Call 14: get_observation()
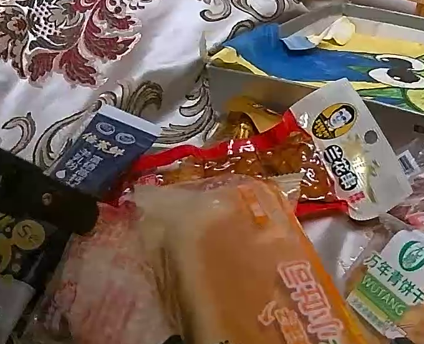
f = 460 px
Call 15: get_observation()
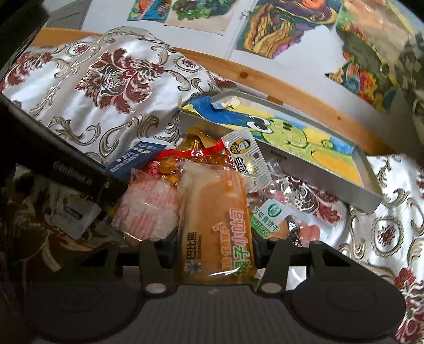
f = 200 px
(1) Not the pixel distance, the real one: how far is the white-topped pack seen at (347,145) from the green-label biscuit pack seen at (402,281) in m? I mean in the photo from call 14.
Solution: Somewhere around 0.09 m.
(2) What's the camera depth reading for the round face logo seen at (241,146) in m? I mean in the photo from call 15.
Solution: Somewhere near 0.24 m.
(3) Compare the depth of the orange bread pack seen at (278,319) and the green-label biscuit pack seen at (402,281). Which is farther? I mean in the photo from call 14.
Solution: The green-label biscuit pack lies farther out.
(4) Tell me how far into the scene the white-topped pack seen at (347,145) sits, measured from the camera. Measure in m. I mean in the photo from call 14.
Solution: It's about 0.24 m away.
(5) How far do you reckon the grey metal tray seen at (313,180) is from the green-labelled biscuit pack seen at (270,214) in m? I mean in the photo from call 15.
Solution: Estimated: 0.12 m.
